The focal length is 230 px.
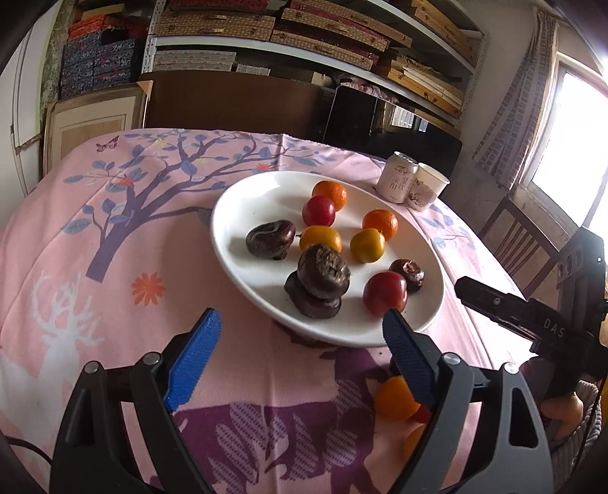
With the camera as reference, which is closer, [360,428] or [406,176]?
[360,428]

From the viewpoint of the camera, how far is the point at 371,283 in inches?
7.31

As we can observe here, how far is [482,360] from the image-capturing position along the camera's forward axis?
18.9 centimetres

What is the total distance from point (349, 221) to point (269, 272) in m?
0.153

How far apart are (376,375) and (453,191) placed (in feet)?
5.347

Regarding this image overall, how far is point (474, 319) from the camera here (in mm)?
237

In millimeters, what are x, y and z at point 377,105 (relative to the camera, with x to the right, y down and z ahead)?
(378, -715, 952)

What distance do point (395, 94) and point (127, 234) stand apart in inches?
59.69

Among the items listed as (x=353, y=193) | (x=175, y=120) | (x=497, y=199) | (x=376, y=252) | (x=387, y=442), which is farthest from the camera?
(x=497, y=199)

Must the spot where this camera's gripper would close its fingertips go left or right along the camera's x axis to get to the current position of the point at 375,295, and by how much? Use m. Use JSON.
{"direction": "right", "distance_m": 0.060}

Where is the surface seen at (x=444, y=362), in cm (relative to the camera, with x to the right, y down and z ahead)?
(5.1, 4.0, 6.5)

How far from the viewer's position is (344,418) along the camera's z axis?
132 mm

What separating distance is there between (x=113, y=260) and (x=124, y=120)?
99.7 cm

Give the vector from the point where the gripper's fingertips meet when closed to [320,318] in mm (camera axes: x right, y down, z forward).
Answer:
(15, 17, 43)

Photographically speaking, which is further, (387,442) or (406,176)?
(406,176)

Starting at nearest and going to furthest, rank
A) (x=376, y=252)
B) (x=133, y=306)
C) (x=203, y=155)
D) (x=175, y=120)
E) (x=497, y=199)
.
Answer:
(x=133, y=306) → (x=376, y=252) → (x=203, y=155) → (x=175, y=120) → (x=497, y=199)

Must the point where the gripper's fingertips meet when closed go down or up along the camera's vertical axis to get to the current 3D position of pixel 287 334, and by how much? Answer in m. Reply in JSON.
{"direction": "down", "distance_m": 0.031}

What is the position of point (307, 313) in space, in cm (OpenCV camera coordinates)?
(0.5, 4.8, 17.1)

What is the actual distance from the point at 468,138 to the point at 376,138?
76.2 centimetres

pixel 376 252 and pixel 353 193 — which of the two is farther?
pixel 353 193

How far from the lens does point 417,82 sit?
3.054 ft

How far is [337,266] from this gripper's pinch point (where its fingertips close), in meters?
0.047

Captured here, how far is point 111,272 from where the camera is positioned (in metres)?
0.159

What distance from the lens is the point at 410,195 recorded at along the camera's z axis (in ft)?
1.408

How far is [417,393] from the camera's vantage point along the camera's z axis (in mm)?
66

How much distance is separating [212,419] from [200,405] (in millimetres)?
12

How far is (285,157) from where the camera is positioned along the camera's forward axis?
16.97 inches
